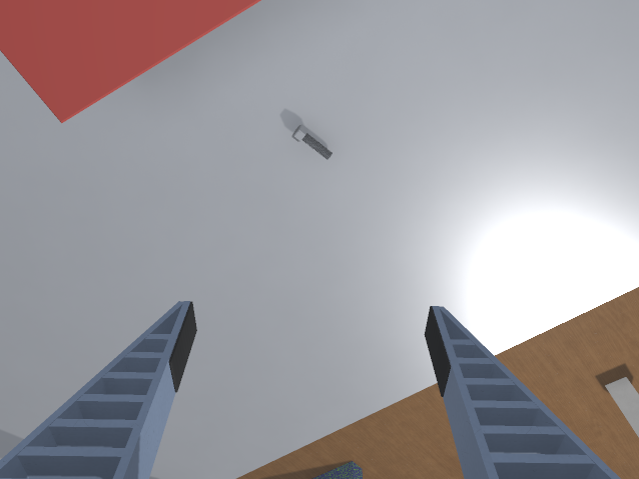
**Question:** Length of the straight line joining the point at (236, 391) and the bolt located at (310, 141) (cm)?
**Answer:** 25.5

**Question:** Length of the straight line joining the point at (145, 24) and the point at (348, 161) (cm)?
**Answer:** 15.5

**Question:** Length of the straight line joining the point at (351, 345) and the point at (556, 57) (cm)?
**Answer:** 26.1

